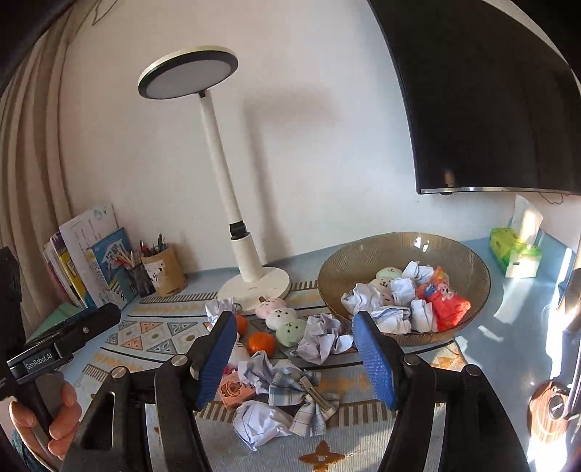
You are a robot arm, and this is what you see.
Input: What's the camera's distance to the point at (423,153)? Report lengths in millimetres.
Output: About 307 mm from the camera.
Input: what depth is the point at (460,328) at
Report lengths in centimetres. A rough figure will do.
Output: Around 19 cm.
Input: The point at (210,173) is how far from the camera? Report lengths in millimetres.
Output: 466 mm from the camera.
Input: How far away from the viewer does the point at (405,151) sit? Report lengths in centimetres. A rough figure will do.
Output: The camera is 40 cm from the point at (405,151).
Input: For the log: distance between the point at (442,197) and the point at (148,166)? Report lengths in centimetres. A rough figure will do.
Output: Roughly 74 cm.
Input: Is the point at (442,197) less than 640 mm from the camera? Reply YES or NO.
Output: YES
